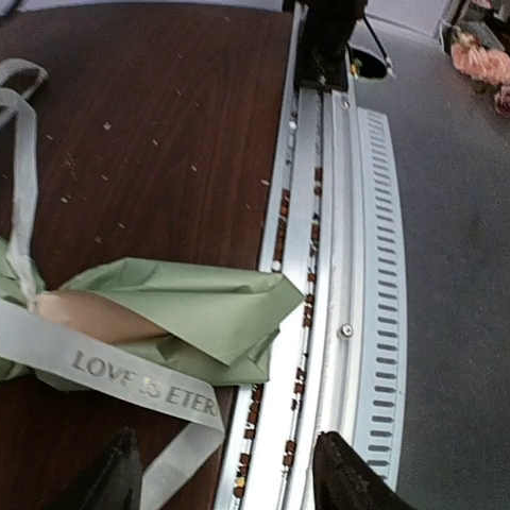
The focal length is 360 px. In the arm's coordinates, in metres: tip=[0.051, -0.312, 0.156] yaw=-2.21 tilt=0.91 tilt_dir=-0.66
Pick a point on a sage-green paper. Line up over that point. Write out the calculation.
Sage-green paper: pixel (221, 313)
Where the gripper would land: (219, 445)
Gap right in the picture: about 0.000 m
Gap up in the picture: about 0.067 m
Picture right, in the arm's axes = (cos(yaw), sin(yaw)) = (cos(-2.21), sin(-2.21)) = (-0.597, -0.803)
Picture up, in the arm's axes = (-sin(yaw), cos(yaw)) = (0.803, -0.597)
Move = gap right * picture right + gap up * picture up = 0.000 * (-0.597, -0.803) + 0.067 * (0.803, -0.597) = (0.054, -0.040) m
Goal = tip + move = (0.051, -0.312) + (0.054, -0.040) = (0.105, -0.352) m
Length of the move = sqrt(0.054^2 + (-0.040)^2) = 0.067 m
Lined up before the move (within 0.02 m)? 0.067 >= 0.02, so no
